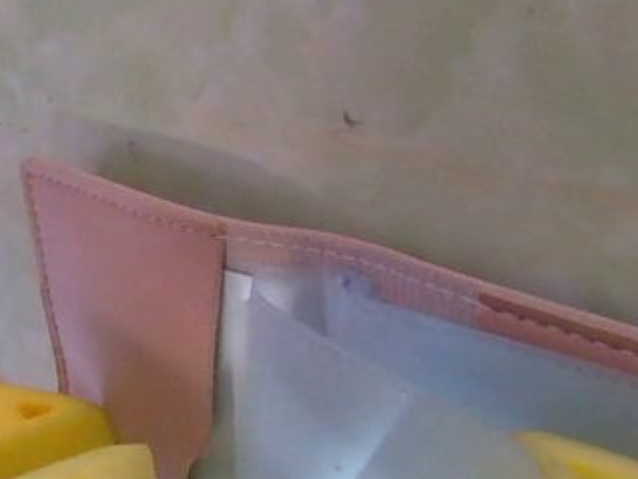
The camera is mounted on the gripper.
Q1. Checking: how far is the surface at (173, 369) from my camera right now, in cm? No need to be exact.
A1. ~14cm.

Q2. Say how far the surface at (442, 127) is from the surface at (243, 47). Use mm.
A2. ~39mm.

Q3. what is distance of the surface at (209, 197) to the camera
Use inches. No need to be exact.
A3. ~5in.

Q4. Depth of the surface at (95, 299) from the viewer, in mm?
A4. ~155mm.

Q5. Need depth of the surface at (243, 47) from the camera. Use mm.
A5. ~126mm.

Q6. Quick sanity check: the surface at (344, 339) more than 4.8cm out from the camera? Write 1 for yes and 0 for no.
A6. 1

